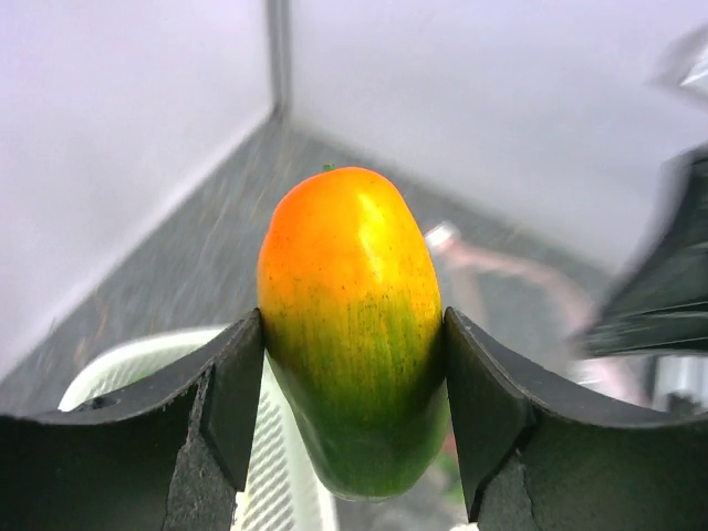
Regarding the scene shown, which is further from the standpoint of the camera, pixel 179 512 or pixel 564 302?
pixel 564 302

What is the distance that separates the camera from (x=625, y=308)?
240 mm

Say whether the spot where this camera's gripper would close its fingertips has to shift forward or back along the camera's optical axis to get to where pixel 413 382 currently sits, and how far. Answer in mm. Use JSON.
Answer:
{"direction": "back", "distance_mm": 20}

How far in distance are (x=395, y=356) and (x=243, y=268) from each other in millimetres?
515

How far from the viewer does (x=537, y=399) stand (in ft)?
0.251

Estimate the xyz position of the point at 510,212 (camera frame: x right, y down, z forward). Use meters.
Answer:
(0.249, -0.089, 0.717)

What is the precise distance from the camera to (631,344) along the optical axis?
244 mm

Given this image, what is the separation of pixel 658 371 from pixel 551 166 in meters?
0.324

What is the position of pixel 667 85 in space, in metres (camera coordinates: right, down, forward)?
(0.355, -0.209, 0.495)

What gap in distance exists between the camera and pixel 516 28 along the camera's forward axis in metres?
0.528

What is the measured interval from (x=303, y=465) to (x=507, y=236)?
1.491ft

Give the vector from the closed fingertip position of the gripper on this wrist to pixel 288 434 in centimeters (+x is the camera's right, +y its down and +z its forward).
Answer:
(-8.1, 17.3, 34.6)

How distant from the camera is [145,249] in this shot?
60.8cm

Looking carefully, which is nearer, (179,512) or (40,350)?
(179,512)

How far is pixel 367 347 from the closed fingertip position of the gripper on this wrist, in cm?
2.6

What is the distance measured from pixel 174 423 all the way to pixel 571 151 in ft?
2.153

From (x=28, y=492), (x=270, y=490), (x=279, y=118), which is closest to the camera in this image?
(x=28, y=492)

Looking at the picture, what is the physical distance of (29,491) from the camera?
0.047m

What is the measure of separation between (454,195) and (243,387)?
654 millimetres

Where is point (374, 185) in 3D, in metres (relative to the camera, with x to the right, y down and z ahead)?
(0.005, -0.027, 0.142)

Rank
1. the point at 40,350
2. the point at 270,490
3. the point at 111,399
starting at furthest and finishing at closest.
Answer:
the point at 40,350 > the point at 270,490 > the point at 111,399

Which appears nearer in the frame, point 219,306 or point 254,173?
point 219,306

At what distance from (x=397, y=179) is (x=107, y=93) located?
429mm

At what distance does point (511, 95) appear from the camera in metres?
0.592

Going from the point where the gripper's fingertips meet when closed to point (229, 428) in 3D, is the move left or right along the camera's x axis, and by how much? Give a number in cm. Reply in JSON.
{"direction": "left", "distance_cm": 3.0}

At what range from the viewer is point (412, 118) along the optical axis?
695mm

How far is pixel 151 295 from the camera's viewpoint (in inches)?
22.53
